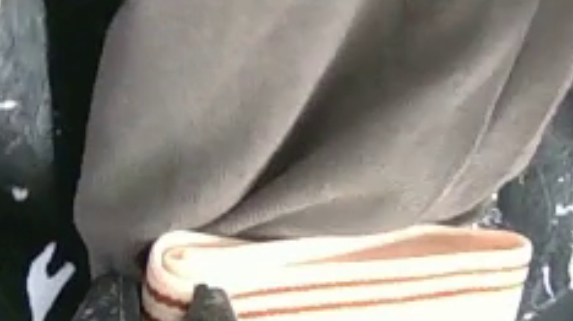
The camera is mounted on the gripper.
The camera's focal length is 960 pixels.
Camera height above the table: 0.118 metres
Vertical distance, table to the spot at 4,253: 0.000 metres
